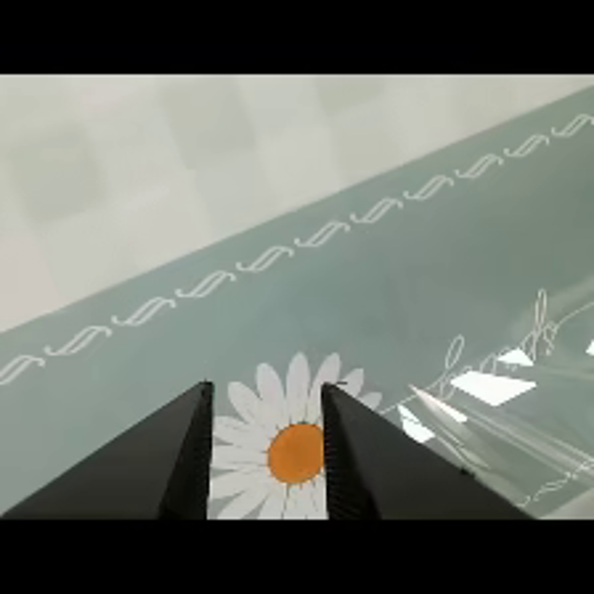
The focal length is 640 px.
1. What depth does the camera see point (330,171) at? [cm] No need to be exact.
34 cm.
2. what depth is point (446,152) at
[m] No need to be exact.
0.36 m.
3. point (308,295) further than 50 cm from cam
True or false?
False.
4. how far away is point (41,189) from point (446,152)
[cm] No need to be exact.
22 cm.
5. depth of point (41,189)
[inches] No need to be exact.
12 in.
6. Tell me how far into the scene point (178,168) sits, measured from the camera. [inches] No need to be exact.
12 in.
